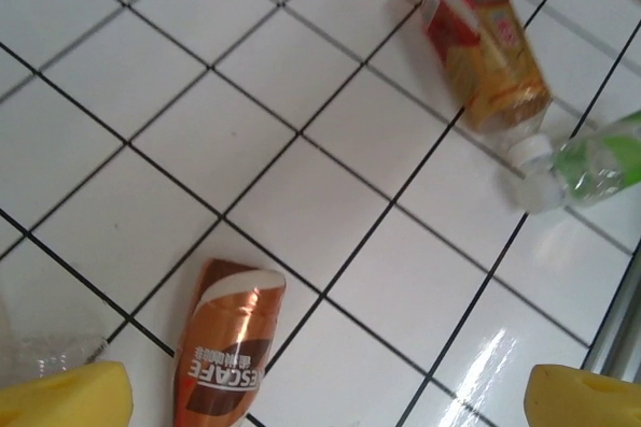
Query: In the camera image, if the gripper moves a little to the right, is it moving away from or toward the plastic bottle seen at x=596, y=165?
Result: Toward.
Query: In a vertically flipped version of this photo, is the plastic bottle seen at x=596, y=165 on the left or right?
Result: Right.
